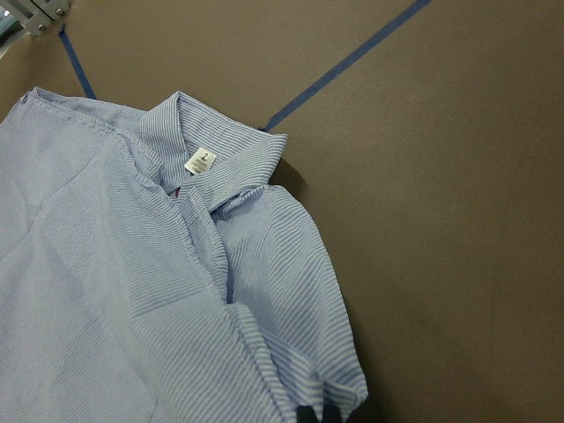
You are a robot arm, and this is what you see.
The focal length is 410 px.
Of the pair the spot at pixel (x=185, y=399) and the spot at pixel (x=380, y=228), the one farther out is the spot at pixel (x=380, y=228).
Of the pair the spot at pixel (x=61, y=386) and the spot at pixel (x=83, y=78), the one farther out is the spot at pixel (x=83, y=78).
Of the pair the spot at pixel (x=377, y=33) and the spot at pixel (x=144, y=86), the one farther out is the spot at pixel (x=144, y=86).
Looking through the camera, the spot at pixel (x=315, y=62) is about 363mm away.
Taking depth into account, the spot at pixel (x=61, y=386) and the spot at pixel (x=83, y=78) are 349mm apart.
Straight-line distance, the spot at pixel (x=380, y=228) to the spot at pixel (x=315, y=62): 169mm.
